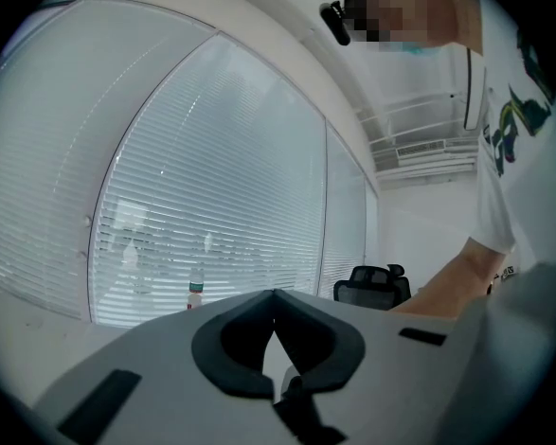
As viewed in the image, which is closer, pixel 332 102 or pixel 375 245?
pixel 332 102

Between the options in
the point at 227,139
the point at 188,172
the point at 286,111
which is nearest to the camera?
the point at 188,172

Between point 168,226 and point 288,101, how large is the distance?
103.6 cm

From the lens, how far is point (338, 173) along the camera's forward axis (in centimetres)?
121.7

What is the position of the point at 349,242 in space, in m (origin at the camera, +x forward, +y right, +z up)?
(1.318, 0.711, -0.199)

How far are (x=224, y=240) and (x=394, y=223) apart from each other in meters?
3.41

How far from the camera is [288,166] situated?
30.19 inches

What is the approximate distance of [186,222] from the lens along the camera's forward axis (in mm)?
416

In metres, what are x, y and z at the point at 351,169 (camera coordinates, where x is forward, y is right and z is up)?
(1.513, 0.860, 0.627)

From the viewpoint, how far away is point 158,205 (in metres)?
0.36

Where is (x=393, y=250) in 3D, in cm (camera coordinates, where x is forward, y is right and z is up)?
(251.4, 243.6, -57.5)

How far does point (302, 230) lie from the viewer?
820 mm

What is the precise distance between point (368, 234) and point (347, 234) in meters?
0.93

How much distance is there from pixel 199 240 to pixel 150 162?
0.30m

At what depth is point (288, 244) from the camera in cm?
73.4

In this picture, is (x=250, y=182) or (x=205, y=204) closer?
(x=205, y=204)

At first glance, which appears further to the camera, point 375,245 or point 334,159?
point 375,245

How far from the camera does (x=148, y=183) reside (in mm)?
335

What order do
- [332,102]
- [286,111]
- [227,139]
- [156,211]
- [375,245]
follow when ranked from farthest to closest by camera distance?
[375,245]
[332,102]
[286,111]
[227,139]
[156,211]

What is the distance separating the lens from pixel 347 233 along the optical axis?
127.1 cm

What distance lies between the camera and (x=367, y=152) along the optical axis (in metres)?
2.40

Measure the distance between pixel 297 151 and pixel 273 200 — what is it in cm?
39.4

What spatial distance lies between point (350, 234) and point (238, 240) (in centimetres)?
120.0
